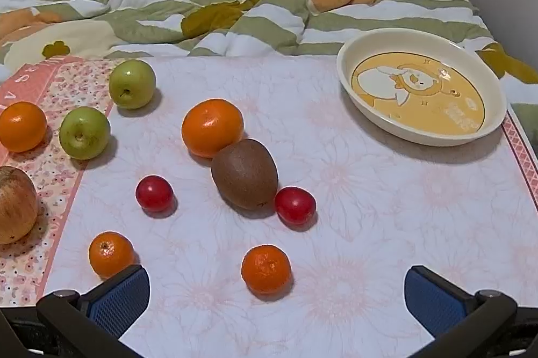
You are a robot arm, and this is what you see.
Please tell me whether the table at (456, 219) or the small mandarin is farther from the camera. The table
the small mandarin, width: Around 3.5 centimetres
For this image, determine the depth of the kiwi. Around 32.8 centimetres
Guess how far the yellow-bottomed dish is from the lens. Around 44.8 centimetres
